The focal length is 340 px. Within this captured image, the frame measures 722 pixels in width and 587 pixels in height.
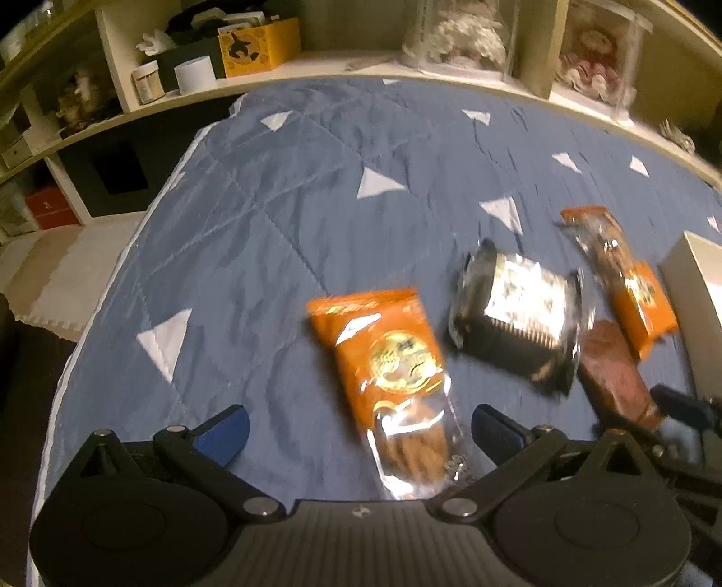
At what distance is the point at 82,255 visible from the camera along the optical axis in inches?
23.30

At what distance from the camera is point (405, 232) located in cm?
21.8

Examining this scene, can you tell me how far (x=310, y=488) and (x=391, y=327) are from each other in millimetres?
84

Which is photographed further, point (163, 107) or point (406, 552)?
point (163, 107)

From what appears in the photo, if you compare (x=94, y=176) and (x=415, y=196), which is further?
(x=94, y=176)

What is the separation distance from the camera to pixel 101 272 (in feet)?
1.819

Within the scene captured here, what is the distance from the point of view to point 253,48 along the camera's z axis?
386mm

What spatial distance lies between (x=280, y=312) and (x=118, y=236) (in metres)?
0.700

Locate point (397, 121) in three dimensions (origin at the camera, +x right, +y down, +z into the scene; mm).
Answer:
(38, -210, 292)

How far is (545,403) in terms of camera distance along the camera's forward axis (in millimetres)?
172

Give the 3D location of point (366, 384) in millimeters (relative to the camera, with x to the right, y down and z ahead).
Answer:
(3, 24, 144)

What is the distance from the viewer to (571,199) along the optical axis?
0.250 meters

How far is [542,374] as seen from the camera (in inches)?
6.71

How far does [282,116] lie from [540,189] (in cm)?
26.9

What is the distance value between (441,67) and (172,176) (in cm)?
39.4

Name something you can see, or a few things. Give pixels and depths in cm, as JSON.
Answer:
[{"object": "orange packet", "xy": [392, 361], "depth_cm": 14.8}]

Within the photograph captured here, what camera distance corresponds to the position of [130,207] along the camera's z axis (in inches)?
25.20
